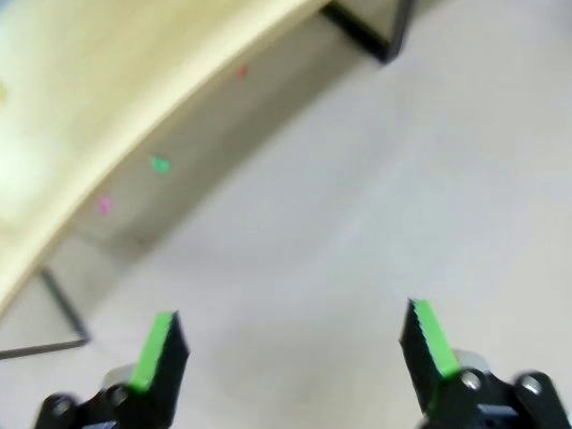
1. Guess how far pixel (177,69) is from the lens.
~7.5 inches
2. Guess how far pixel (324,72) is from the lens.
~14.0 inches
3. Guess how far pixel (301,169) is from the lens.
~13.6 inches
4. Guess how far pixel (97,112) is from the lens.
~7.6 inches
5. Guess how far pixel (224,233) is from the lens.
~13.5 inches
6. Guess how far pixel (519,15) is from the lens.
~13.6 inches
